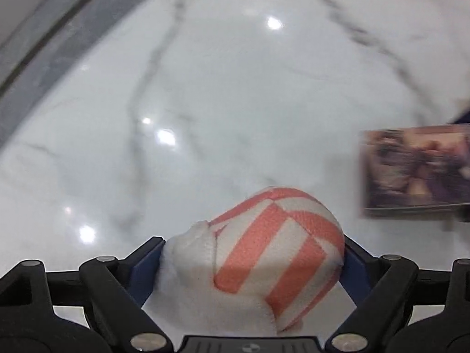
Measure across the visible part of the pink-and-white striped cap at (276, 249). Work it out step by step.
True size ≈ 4.5 cm
Opposite edges: (233, 293), (321, 204)
Size in pixels = √((321 - 233)² + (293 - 204)²) = 125 px
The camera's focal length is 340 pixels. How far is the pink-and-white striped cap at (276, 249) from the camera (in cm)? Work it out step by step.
Depth = focal length × true size / size in pixels = 340 × 4.5 / 125 = 12.2 cm
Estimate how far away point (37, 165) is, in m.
0.290
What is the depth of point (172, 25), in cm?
32.1
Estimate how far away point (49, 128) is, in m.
0.302
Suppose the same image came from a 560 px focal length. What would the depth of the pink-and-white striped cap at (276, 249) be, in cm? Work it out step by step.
Depth = focal length × true size / size in pixels = 560 × 4.5 / 125 = 20.2 cm
